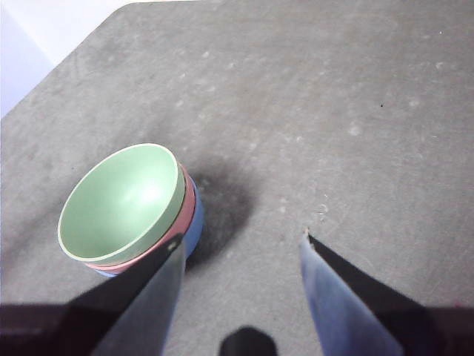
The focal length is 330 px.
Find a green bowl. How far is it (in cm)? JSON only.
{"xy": [122, 207], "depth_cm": 44.3}
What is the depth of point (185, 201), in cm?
36.1
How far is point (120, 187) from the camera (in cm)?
43.7
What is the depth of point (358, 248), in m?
0.371
